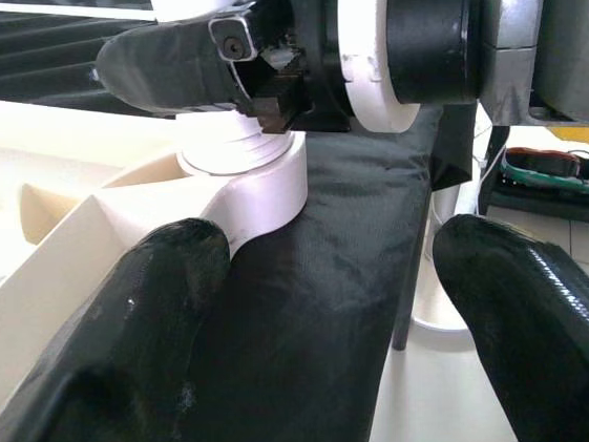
Q1. How much more remote from the camera is pixel <280, 88> than pixel <555, 401> in mm?
A1. 36 millimeters.

Q2. Depth to pixel <151, 338>, please. (in mm)
A2. 63 millimeters.

Q3. What is the distance between the camera and pixel <528, 412> in mm?
A3. 69 millimeters.

Q4. Determine the distance from pixel <555, 401> to pixel <188, 166>. (in mm)
A4. 148 millimeters.

Q5. Find the distance between pixel <379, 360> and the camera. (in mm)
A5. 156 millimeters.

